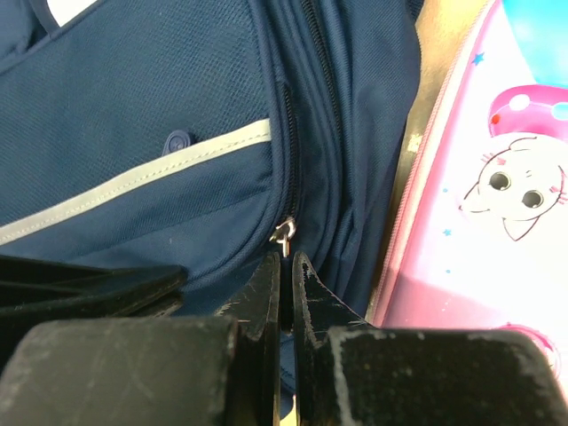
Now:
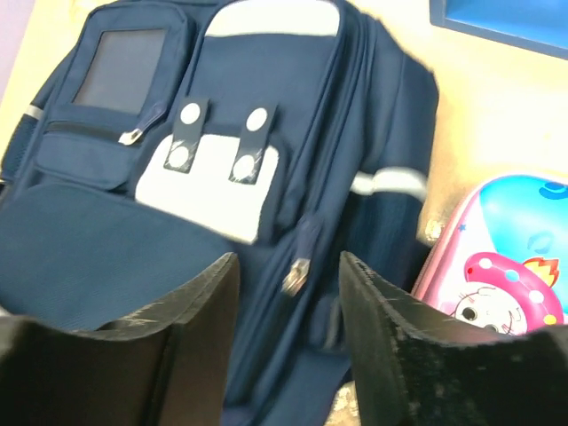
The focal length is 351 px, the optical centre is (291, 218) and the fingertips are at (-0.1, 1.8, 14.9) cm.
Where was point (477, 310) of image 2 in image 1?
[510, 174]
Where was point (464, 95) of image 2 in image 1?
out of view
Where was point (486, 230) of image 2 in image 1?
[518, 50]
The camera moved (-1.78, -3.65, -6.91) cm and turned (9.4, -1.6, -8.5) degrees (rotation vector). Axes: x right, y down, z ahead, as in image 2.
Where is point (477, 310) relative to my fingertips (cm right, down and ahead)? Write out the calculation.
Same point in image 1: (510, 174)
Lens distortion: small
Without the rotation = (510, 174) rotated by (-9.4, 1.6, 8.5) degrees = (524, 266)
Disparity in x = 524 - 477 = 47 px
Pixels from centre = 524 - 291 = 233 px
Depth = (focal length * move right - pixels from centre * move ahead) / disparity = (351 * (-1.78) - 233 * (-6.91)) / 47 = (-624.78 - (-1610.03)) / 47 = 985.25 / 47 = 21.0 cm
Right of the camera ~ 11.3 cm
Down from the camera ~ 5.6 cm
Offset = (right, down, depth) - fingertips = (11.3, 5.6, 21.0) - (-0.1, 1.8, 14.9) = (11.4, 3.8, 6.1) cm
If I closed now, would that point be between the fingertips? no
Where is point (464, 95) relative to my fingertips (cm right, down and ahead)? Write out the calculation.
Same point in image 1: out of view, so can't triangulate
Depth by eye ~ 26.0 cm
Right of the camera ~ 13.0 cm
Down from the camera ~ -9.3 cm
Offset = (right, down, depth) - fingertips = (13.0, -9.3, 26.0) - (-0.1, 1.8, 14.9) = (13.1, -11.1, 11.1) cm
If I closed now, would that point be between the fingertips? no
